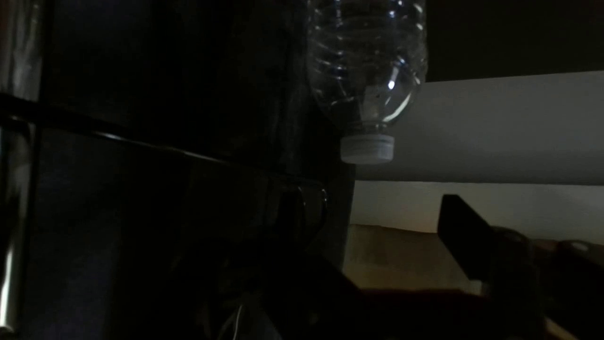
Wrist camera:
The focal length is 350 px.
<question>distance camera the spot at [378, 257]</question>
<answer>669 millimetres</answer>
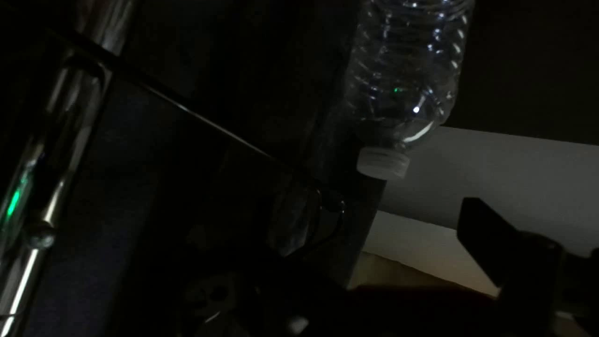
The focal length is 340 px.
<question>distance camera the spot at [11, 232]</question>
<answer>122 millimetres</answer>
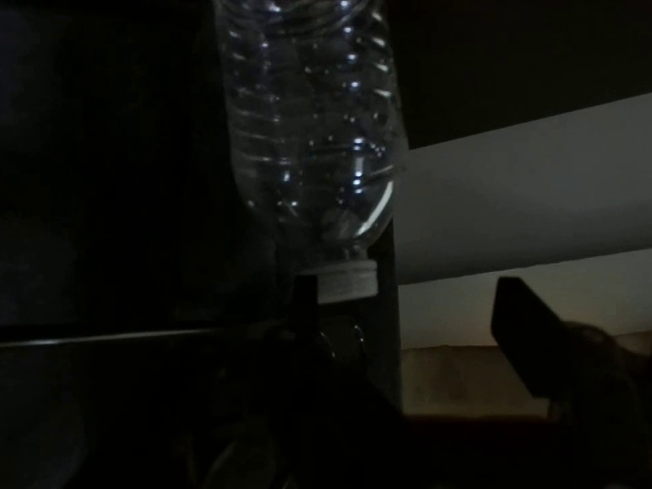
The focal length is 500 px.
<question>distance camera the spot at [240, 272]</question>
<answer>245 millimetres</answer>
